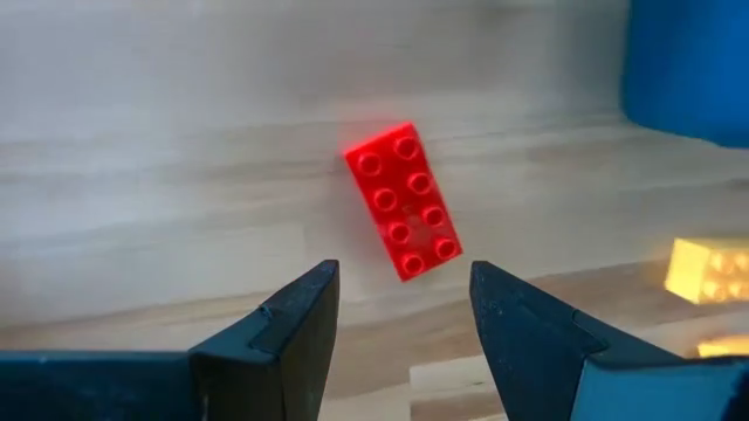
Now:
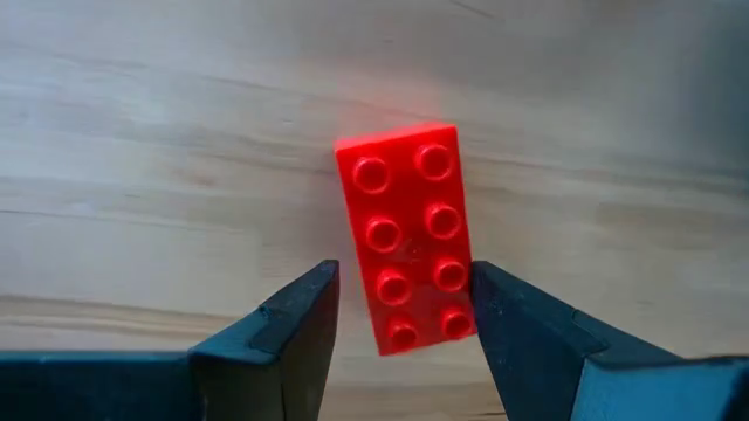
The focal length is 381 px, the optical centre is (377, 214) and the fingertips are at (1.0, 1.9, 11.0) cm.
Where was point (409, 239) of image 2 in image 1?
[401, 199]
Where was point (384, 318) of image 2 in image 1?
[398, 253]
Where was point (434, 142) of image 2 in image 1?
[402, 135]
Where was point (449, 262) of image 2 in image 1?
[432, 208]
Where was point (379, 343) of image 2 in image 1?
[399, 272]
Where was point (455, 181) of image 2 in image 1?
[421, 157]
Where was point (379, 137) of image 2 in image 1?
[369, 139]
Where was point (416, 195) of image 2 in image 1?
[399, 170]
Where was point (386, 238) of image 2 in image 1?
[387, 201]
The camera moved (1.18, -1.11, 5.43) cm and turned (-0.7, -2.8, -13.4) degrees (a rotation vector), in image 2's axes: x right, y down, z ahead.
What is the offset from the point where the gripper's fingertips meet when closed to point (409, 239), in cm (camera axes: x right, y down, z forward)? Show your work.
Same point in image 1: (401, 199)
Lens distortion: small
Corrected for the turn = (401, 199) rotated by (0.7, 2.8, 13.4) degrees = (423, 202)
Disparity in y = 202 − 239 = -37 px
Pixels from centre = 202 − 214 = -12 px
Depth = (focal length × move down − pixels from centre × move ahead) / disparity = (381 × (-1.11) − (-12) × 5.43) / (-37) = (-422.91 − (-65.16)) / (-37) = -357.75 / (-37) = 9.7 cm
Right of the camera = (x − centre x) × depth / focal length = (409 − 377) × 9.7 / 381 = 0.8 cm
Down from the camera = (y − centre y) × depth / focal length = (239 − 214) × 9.7 / 381 = 0.6 cm
From the fingertips = (right, down, depth) − fingertips = (0.8, 0.6, 9.7) − (1.0, 1.9, 11.0) = (-0.2, -1.3, -1.3) cm
Between the fingers? maybe
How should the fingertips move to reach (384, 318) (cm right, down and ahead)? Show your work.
Same point in image 1: (398, 253)
Lens distortion: small
Corrected for the turn = (398, 253) rotated by (0.7, 2.8, 13.4) degrees = (407, 254)
Disparity in y = 254 − 318 = -64 px
Pixels from centre = 254 − 214 = 40 px
Depth = (focal length × move down − pixels from centre × move ahead) / disparity = (381 × (-1.11) − 40 × 5.43) / (-64) = (-422.91 − 217.2) / (-64) = -640.11 / (-64) = 10.0 cm
Right of the camera = (x − centre x) × depth / focal length = (384 − 377) × 10.0 / 381 = 0.2 cm
Down from the camera = (y − centre y) × depth / focal length = (318 − 214) × 10.0 / 381 = 2.7 cm
From the fingertips = (right, down, depth) − fingertips = (0.2, 2.7, 10.0) − (1.0, 1.9, 11.0) = (-0.8, 0.8, -1.0) cm
Between the fingers? yes
